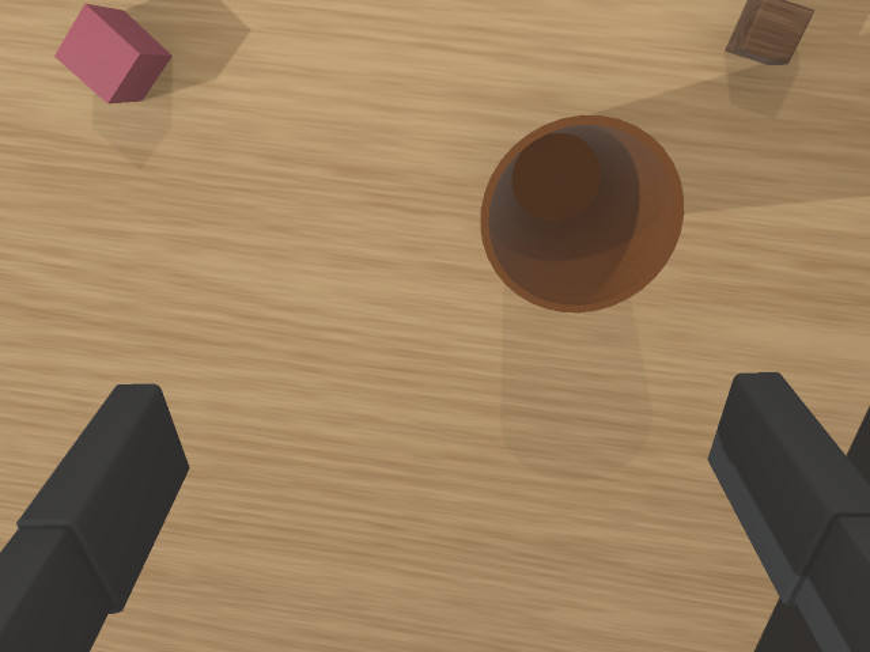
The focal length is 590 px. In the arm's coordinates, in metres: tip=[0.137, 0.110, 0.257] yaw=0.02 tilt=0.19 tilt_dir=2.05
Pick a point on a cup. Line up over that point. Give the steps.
Cup: pixel (582, 213)
Going straight down, the gripper lands at: (476, 209)
Offset right in the picture ≈ 0.053 m
Offset up in the picture ≈ -0.001 m
Picture right, in the arm's axes = (cos(yaw), sin(yaw)) = (cos(0.02), sin(0.02)) = (1.000, 0.020)
Picture up, in the arm's axes = (-sin(yaw), cos(yaw)) = (-0.020, 1.000)
Move = offset right × picture right + offset up × picture up = 0.053 × (1.000, 0.020) + (-0.001) × (-0.020, 1.000) = (0.053, 0.000) m
Goal = tip + move = (0.137, 0.110) + (0.053, 0.000) = (0.190, 0.110) m
Distance to move = √(0.053² + 0.000²) = 0.053 m
Already lined up (within 0.02 m)? 0.053 ≥ 0.02, so no
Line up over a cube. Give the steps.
Cube: pixel (770, 30)
Going straight down, the gripper lands at: (476, 209)
Offset right in the picture ≈ 0.121 m
Offset up in the picture ≈ 0.077 m
Picture right, in the arm's axes = (cos(yaw), sin(yaw)) = (cos(0.02), sin(0.02)) = (1.000, 0.020)
Picture up, in the arm's axes = (-sin(yaw), cos(yaw)) = (-0.020, 1.000)
Move = offset right × picture right + offset up × picture up = 0.121 × (1.000, 0.020) + 0.077 × (-0.020, 1.000) = (0.119, 0.079) m
Goal = tip + move = (0.137, 0.110) + (0.119, 0.079) = (0.256, 0.189) m
Distance to move = √(0.119² + 0.079²) = 0.143 m
Already lined up (within 0.02 m)? 0.143 ≥ 0.02, so no
